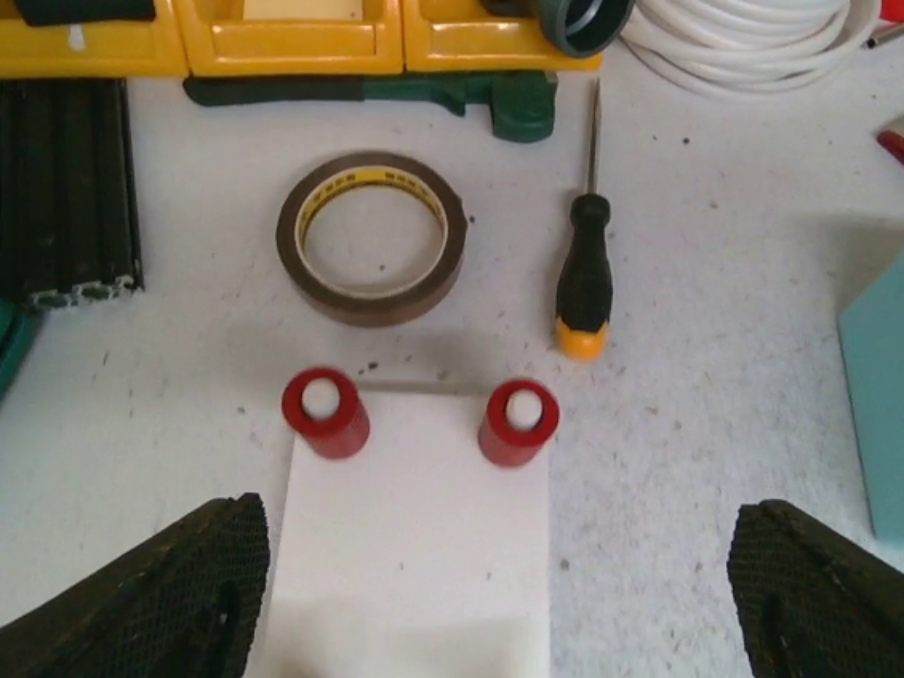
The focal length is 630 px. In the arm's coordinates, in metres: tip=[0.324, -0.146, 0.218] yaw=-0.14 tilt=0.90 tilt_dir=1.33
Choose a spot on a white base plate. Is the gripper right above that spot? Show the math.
White base plate: pixel (415, 549)
Where the gripper would land: (459, 588)
Error right in the picture ≈ -0.019 m
Error up in the picture ≈ 0.016 m
Picture right, in the arm's axes = (cos(yaw), sin(yaw)) = (cos(-0.14), sin(-0.14)) = (0.990, -0.140)
Picture up, in the arm's axes = (-sin(yaw), cos(yaw)) = (0.140, 0.990)
Move = error right × picture right + error up × picture up = -0.019 × (0.990, -0.140) + 0.016 × (0.140, 0.990) = (-0.017, 0.018) m
New position = tip + move = (0.324, -0.146) + (-0.017, 0.018) = (0.307, -0.128) m
Length of the move = √((-0.017)² + 0.018²) = 0.025 m
Lined up (within 0.02 m)? 0.025 ≥ 0.02, so no
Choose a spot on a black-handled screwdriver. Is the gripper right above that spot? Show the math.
Black-handled screwdriver: pixel (583, 271)
Where the gripper would land: (459, 588)
Error right in the picture ≈ 0.059 m
Error up in the picture ≈ 0.152 m
Picture right, in the arm's axes = (cos(yaw), sin(yaw)) = (cos(-0.14), sin(-0.14)) = (0.990, -0.140)
Picture up, in the arm's axes = (-sin(yaw), cos(yaw)) = (0.140, 0.990)
Move = error right × picture right + error up × picture up = 0.059 × (0.990, -0.140) + 0.152 × (0.140, 0.990) = (0.080, 0.142) m
New position = tip + move = (0.324, -0.146) + (0.080, 0.142) = (0.404, -0.004) m
Length of the move = √(0.080² + 0.142²) = 0.163 m
Lined up (within 0.02 m)? 0.163 ≥ 0.02, so no
